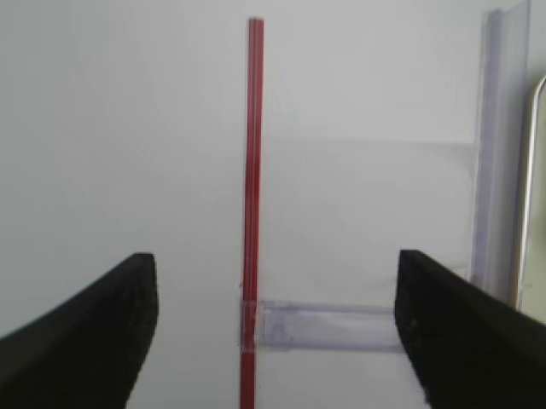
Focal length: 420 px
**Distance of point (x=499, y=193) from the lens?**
Somewhere near 29.8 cm.

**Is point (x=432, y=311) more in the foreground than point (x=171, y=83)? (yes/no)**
Yes

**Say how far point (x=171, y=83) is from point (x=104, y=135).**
approx 6.2 cm

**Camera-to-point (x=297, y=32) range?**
29.1 cm.

